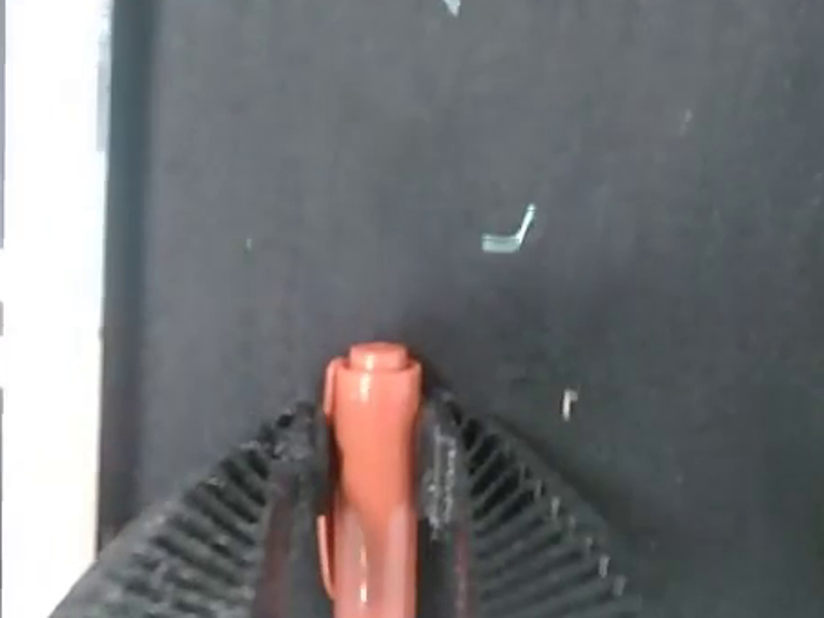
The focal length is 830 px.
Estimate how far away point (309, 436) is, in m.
0.117
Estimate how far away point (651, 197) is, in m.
0.118
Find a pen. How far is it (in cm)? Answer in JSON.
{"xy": [372, 381], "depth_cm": 12.1}
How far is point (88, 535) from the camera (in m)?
0.132
